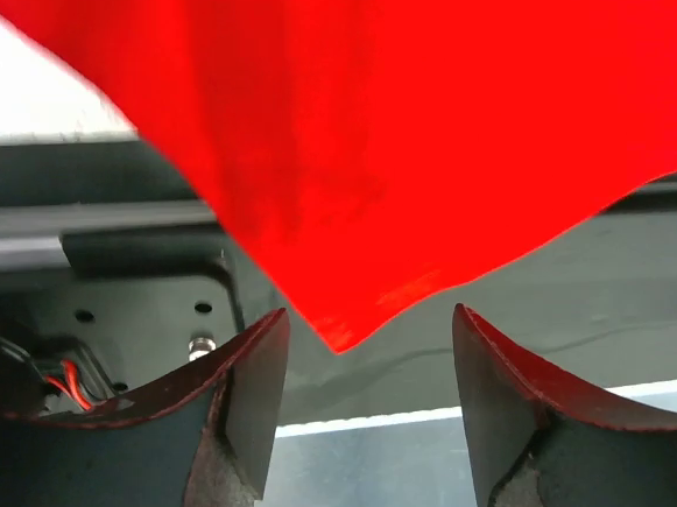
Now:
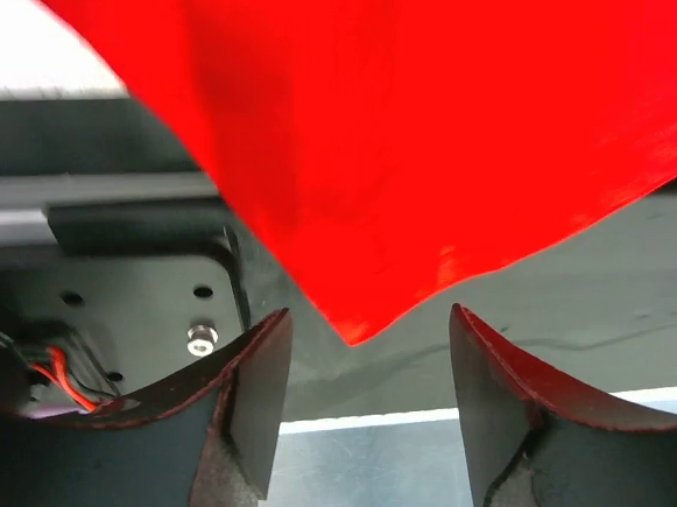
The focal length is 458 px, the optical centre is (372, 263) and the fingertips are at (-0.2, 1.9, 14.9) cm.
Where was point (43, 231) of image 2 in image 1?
[58, 256]
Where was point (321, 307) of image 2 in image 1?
[308, 318]
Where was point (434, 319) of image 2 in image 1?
[413, 327]
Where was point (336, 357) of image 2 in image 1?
[323, 363]
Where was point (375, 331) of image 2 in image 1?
[360, 338]
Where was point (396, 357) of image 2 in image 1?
[379, 362]
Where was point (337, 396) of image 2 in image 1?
[324, 401]
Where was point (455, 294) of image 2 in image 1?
[437, 302]
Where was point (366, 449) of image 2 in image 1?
[353, 451]
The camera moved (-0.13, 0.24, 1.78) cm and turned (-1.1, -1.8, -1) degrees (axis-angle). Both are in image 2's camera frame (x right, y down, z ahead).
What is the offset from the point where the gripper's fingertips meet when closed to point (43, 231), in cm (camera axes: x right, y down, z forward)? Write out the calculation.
Match in image 1: (58, 256)
Lens distortion: small
Corrected for the turn = (58, 256) rotated by (1.1, 1.8, 1) degrees = (79, 242)
Disparity in x = 79 - 43 = 36 px
Pixels from centre = 79 - 372 = -293 px
Depth = (focal length * move right - pixels from centre * move ahead) / disparity = (458 * (-0.13) - (-293) * 1.78) / 36 = (-59.54 - (-521.54)) / 36 = 462 / 36 = 12.8 cm
Right of the camera = (x - centre x) * depth / focal length = (43 - 372) * 12.8 / 458 = -9.2 cm
Down from the camera = (y - centre y) * depth / focal length = (231 - 263) * 12.8 / 458 = -0.9 cm
From the fingertips = (right, down, depth) - fingertips = (-9.2, -0.9, 12.8) - (-0.2, 1.9, 14.9) = (-9.0, -2.8, -2.1) cm
Would the fingertips close on that exact spot? no
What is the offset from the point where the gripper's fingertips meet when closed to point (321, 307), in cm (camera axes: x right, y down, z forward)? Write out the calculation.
Match in image 1: (308, 318)
Lens distortion: small
Corrected for the turn = (308, 318) rotated by (1.1, 1.8, 1) degrees = (322, 308)
Disparity in x = 322 - 321 = 1 px, too small to triangulate
Depth by eye ≈ 16.3 cm
Right of the camera = (x - centre x) * depth / focal length = (321 - 372) * 16.3 / 458 = -1.8 cm
Down from the camera = (y - centre y) * depth / focal length = (307 - 263) * 16.3 / 458 = 1.6 cm
From the fingertips = (right, down, depth) - fingertips = (-1.8, 1.6, 16.3) - (-0.2, 1.9, 14.9) = (-1.6, -0.3, 1.4) cm
Would the fingertips close on that exact spot? maybe
